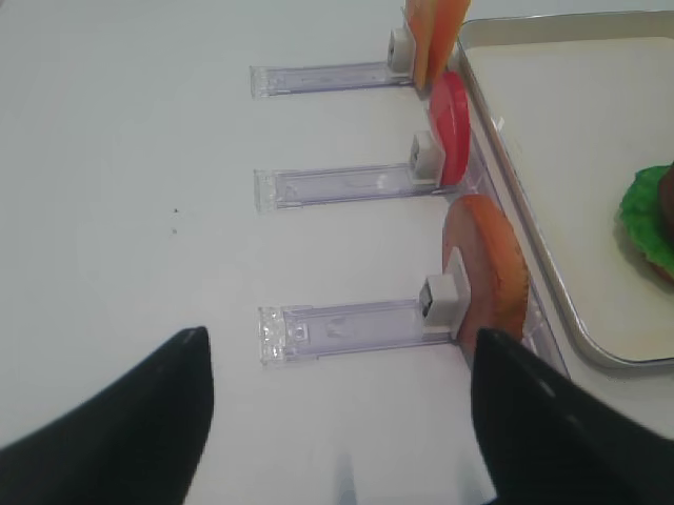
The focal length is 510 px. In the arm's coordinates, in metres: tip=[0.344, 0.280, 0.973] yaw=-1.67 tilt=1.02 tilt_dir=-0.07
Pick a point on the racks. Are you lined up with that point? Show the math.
Racks: pixel (348, 327)
Spot straight below the gripper: (353, 502)
Gap right in the picture ≈ -0.001 m
Gap up in the picture ≈ 0.102 m
Picture right, in the arm's axes = (cos(yaw), sin(yaw)) = (cos(-1.67), sin(-1.67)) = (-0.099, -0.995)
Picture up, in the arm's axes = (-sin(yaw), cos(yaw)) = (0.995, -0.099)
Move = gap right × picture right + gap up × picture up = -0.001 × (-0.099, -0.995) + 0.102 × (0.995, -0.099) = (0.102, -0.009) m
New position = tip + move = (0.344, 0.280) + (0.102, -0.009) = (0.446, 0.271) m
Distance to move = √(0.102² + (-0.009)²) = 0.102 m
Lined up (within 0.02 m)? 0.102 ≥ 0.02, so no
